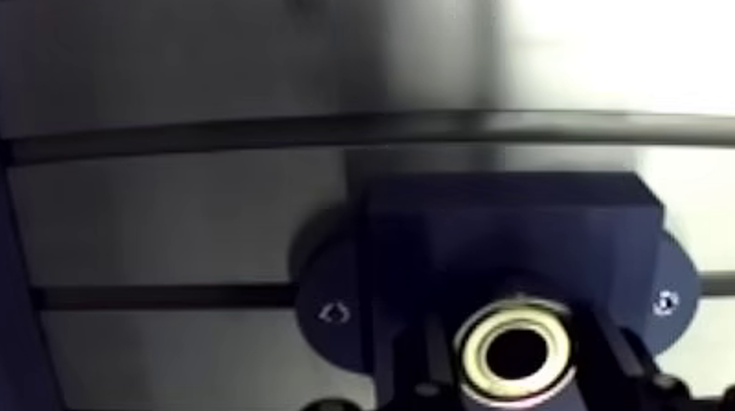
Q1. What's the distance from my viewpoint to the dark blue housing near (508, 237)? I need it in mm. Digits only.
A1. 171

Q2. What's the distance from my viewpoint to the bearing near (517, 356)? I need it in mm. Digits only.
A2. 177

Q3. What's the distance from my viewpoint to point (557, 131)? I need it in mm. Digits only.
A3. 189

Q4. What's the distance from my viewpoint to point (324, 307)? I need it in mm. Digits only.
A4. 197

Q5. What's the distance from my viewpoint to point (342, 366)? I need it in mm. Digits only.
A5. 204

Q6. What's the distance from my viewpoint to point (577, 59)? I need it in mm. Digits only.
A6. 177

